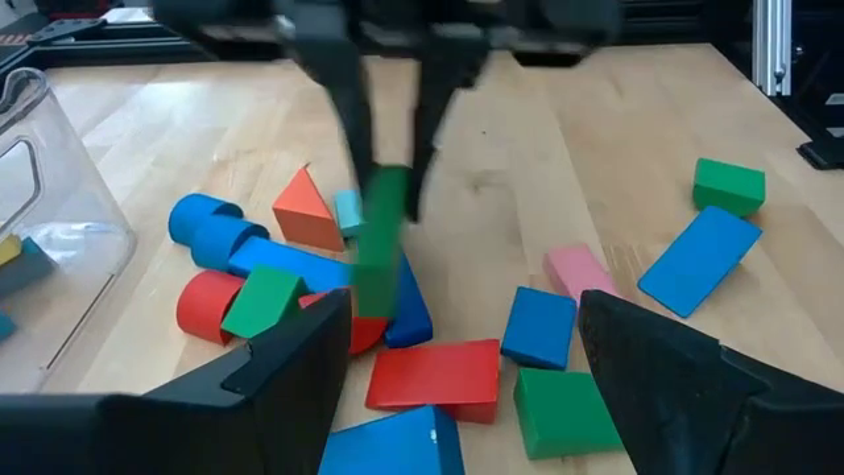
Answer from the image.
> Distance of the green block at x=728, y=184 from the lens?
0.260 m
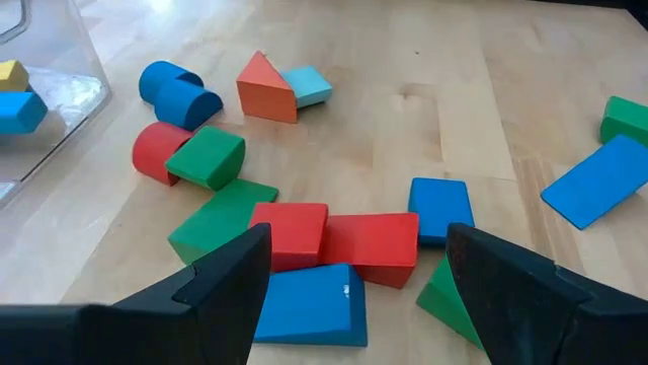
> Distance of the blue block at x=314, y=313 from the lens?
0.135 m
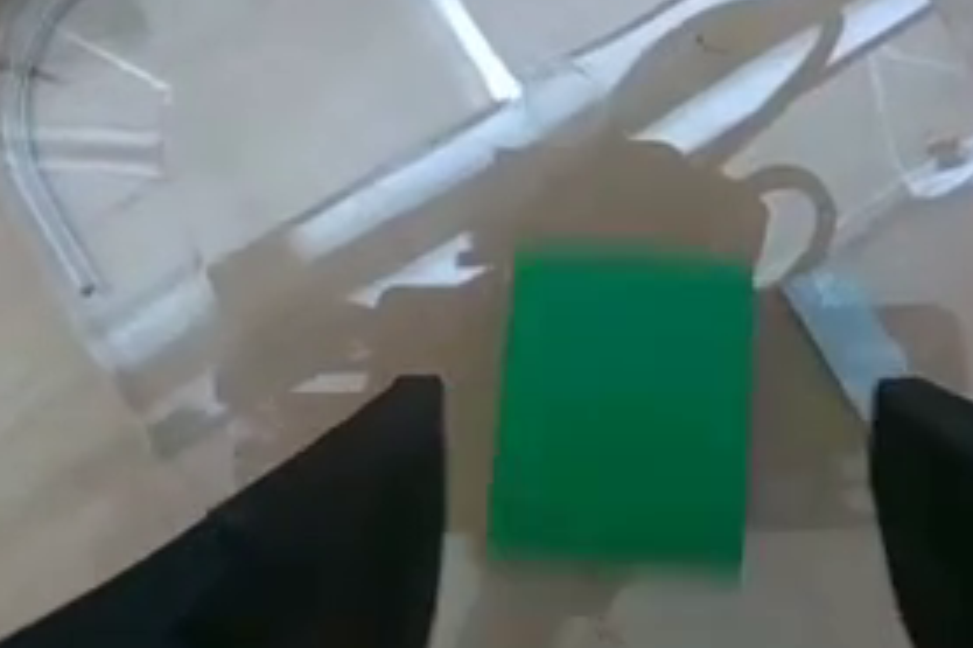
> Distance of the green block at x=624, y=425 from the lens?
0.132 m
